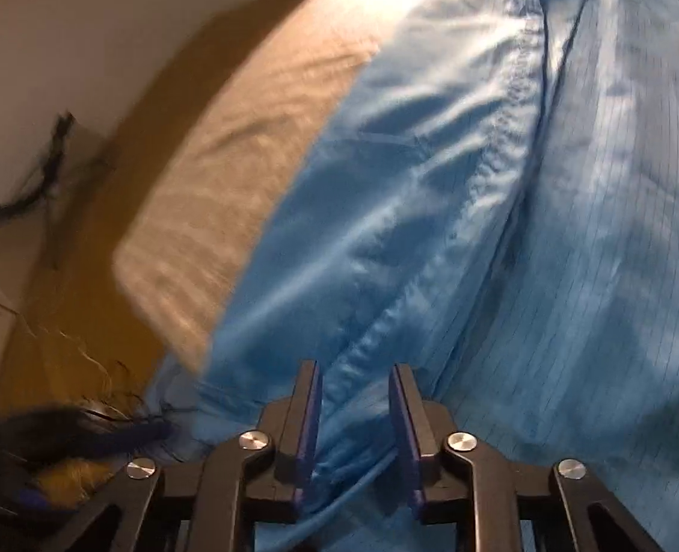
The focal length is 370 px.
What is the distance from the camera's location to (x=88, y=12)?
1491 mm

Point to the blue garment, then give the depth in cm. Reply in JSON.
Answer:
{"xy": [614, 216], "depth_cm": 11.8}

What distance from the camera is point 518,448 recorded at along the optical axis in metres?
0.119

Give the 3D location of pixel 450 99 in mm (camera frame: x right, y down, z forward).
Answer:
(64, -102, 189)

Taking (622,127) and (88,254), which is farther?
(88,254)

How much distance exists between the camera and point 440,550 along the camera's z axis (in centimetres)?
11.5

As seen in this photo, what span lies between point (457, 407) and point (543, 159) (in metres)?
0.121

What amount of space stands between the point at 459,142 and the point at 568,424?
0.139 meters

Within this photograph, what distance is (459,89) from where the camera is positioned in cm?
18.8

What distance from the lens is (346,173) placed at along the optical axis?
206 millimetres

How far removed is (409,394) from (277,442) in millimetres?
40

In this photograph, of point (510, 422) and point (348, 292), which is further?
point (348, 292)

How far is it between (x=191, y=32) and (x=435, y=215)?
9.023 ft

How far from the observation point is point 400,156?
0.627 ft

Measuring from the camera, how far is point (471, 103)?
177mm

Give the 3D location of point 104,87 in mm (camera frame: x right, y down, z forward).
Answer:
(-1563, -1241, 1852)

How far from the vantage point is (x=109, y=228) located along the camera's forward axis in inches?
53.12

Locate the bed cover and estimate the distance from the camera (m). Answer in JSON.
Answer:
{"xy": [248, 144], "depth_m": 0.341}
